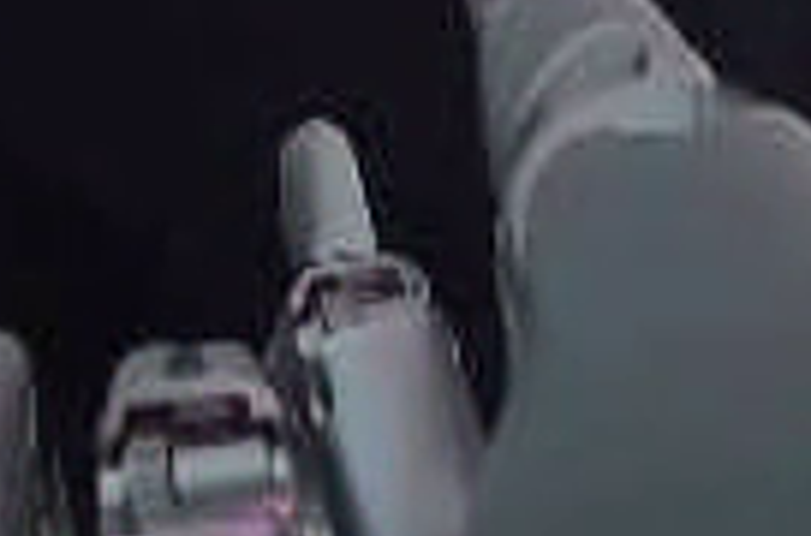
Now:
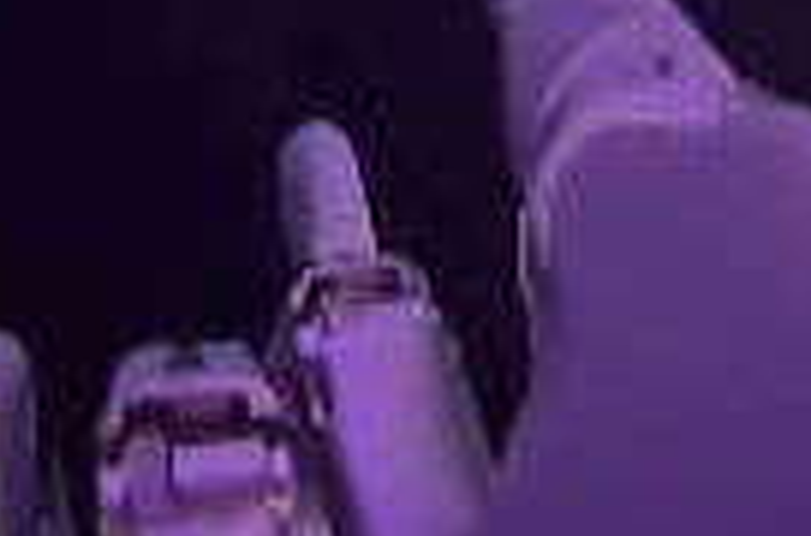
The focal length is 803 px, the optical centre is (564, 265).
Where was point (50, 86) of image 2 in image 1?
[15, 111]
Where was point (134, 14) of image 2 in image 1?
[98, 38]
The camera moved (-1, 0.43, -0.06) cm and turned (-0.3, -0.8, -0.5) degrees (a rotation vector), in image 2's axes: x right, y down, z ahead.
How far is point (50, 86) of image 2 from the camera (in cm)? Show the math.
Match in image 1: (15, 111)
Lens distortion: too large to triangulate
Depth: about 26.9 cm
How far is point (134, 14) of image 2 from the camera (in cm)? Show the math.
Match in image 1: (98, 38)
Lens distortion: too large to triangulate
Depth: about 29.3 cm
